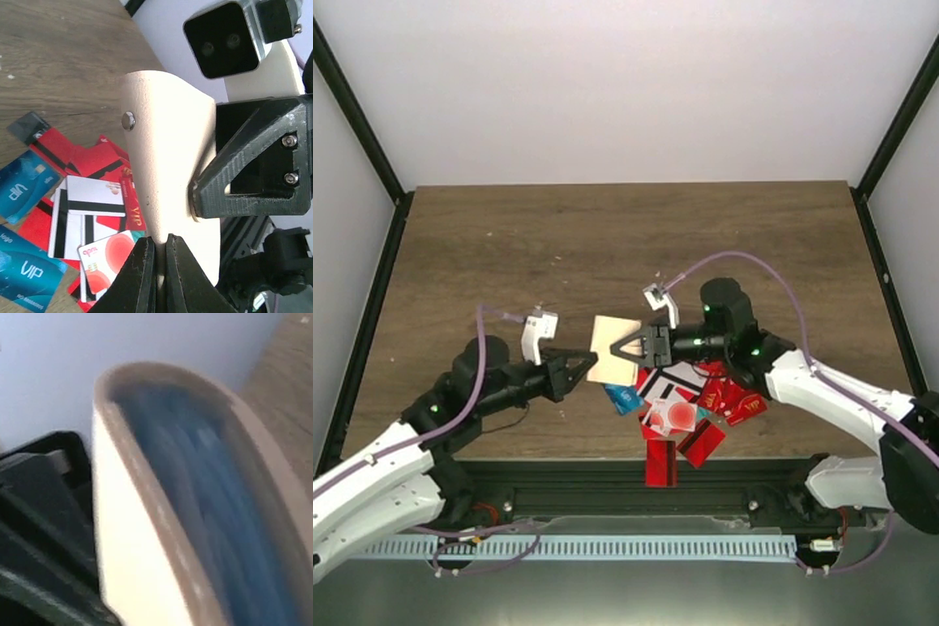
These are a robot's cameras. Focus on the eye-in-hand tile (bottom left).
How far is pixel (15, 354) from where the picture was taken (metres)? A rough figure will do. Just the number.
0.63
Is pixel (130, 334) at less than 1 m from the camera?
Yep.
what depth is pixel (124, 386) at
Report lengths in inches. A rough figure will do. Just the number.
3
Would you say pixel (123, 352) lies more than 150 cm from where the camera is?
Nope.
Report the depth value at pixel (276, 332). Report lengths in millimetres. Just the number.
596
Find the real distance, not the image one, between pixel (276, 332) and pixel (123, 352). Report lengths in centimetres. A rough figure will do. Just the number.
19
